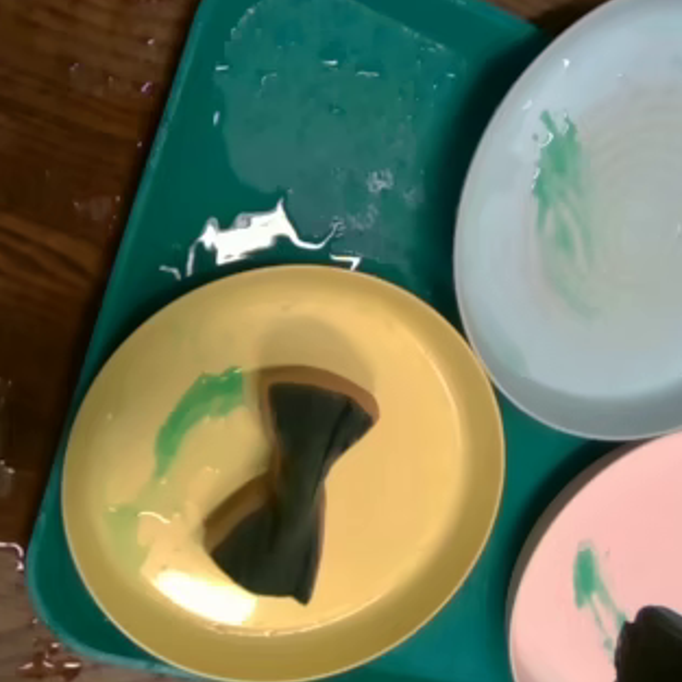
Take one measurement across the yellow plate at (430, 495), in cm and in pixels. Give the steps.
Actual size: about 18.7 cm
Opposite edges: (64, 473), (502, 473)
Apparent size = 502 - 64 = 438 px
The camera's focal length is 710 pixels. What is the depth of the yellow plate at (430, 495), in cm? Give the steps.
Depth = focal length * actual size / apparent size = 710 * 18.7 / 438 = 30.3 cm
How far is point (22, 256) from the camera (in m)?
0.271
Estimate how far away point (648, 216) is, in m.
0.307
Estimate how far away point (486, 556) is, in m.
0.346
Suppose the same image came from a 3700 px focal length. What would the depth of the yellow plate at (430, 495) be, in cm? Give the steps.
Depth = focal length * actual size / apparent size = 3700 * 18.7 / 438 = 158.0 cm
